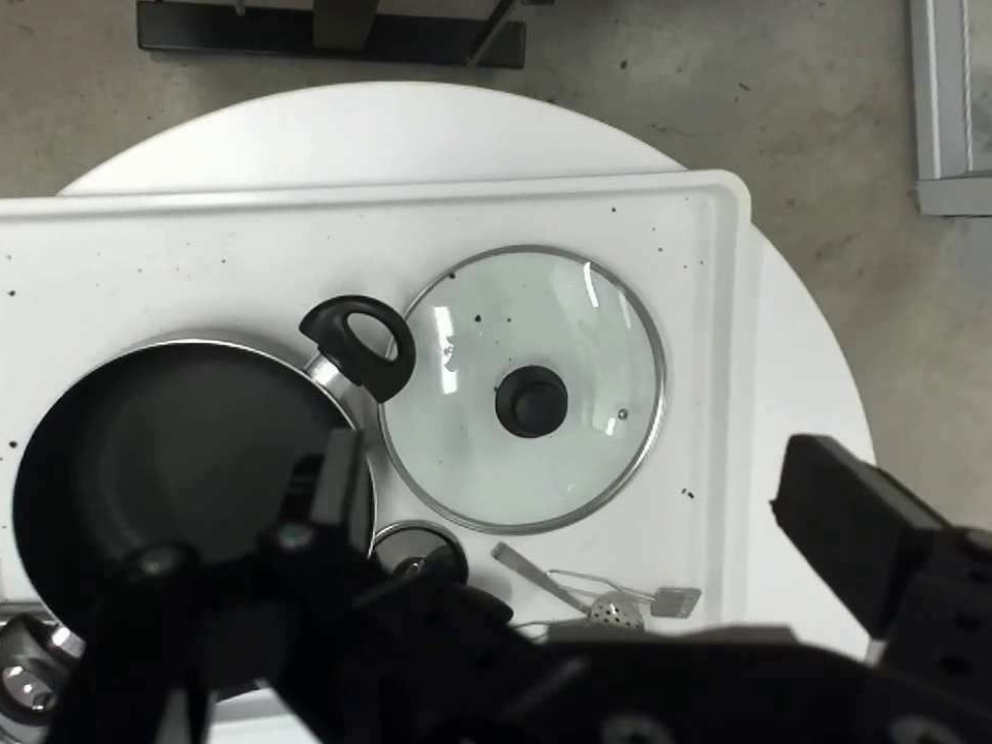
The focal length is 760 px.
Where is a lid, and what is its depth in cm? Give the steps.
Location: (479, 412)
Edge pixels: (490, 531), (564, 251)
Size in pixels = √((564 - 490)² + (531 - 251)²) = 290 px
Real size ≈ 25.0 cm
Depth = focal length × real size / size in pixels = 760 × 25.0 / 290 = 65.5 cm
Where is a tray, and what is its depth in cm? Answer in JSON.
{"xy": [324, 197], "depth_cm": 59.7}
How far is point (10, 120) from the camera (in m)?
1.25
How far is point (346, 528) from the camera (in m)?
0.12
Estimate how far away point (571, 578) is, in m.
0.69
